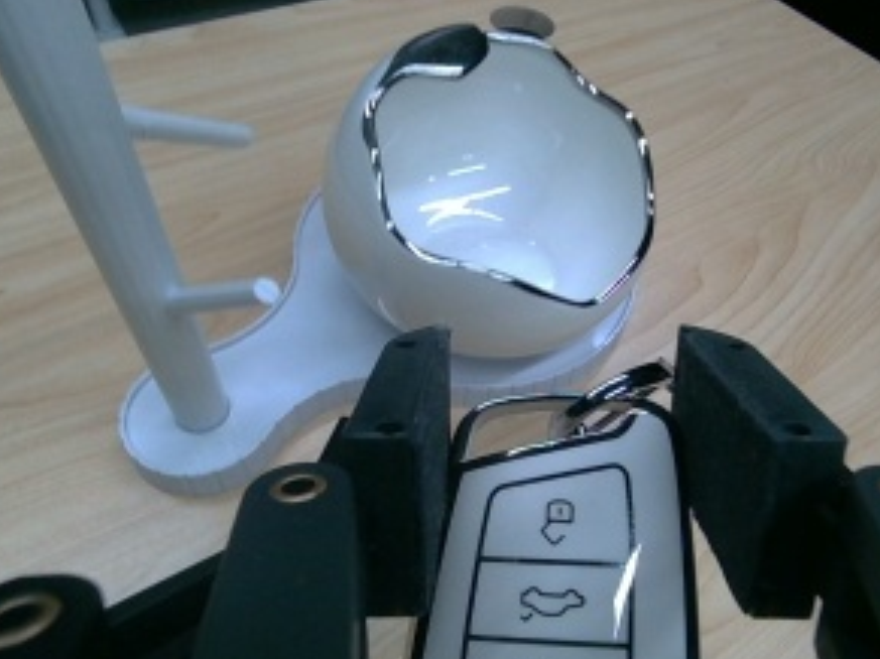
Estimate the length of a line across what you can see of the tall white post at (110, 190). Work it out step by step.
Actual span ≈ 1.9 cm
Endpoints: (71, 210), (144, 174)
Span in pixels = √((144 − 71)² + (210 − 174)²) = 81 px
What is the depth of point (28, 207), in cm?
31.7
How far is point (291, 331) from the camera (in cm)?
28.0
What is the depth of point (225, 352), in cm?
26.9
